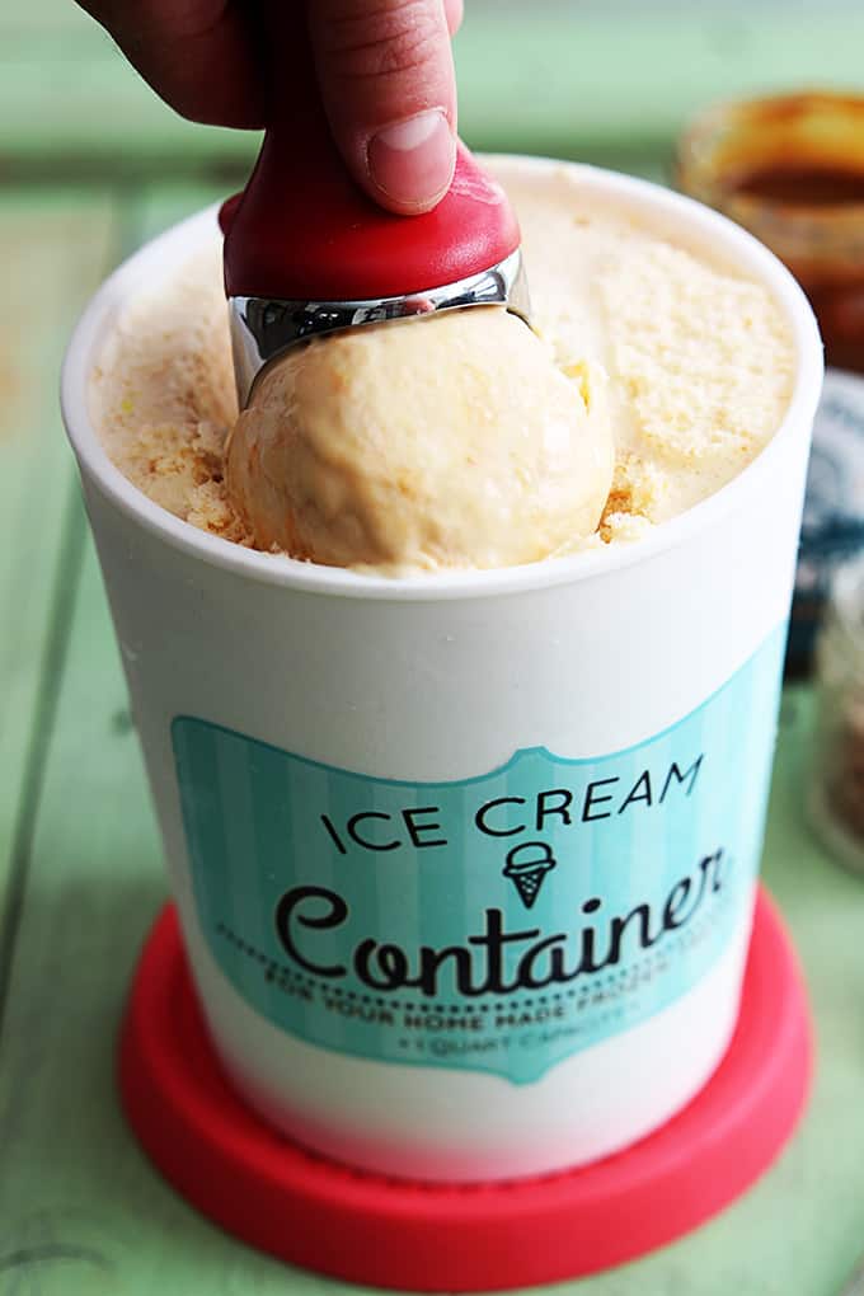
Depth to the scoop of ice cream @ <423, 447>, please. A rough figure will do.
About 37 centimetres from the camera.
camera to point <300, 29> distance pls
A rough figure will do.
Close to 37 centimetres.
Roughly how far is the teal label @ <478, 887> from the white container @ <466, 798> in the actual scene? A rough figure will do.
Estimated: 2 centimetres.
Please tell me the depth of the white container @ <466, 798> as seen from the camera. A rough figure will do.
That's 40 centimetres.
So how far away from us is the teal label in this picture? A rough figure will do.
Approximately 41 centimetres.
Give me the depth of point <400, 851>. A rough figure will do.
40 centimetres, roughly.
Estimate depth: point <428, 808>. A rough figure will do.
I'd estimate 40 centimetres.
From the camera's point of view, is point <168, 470> more than 60 centimetres away? True or false?
False
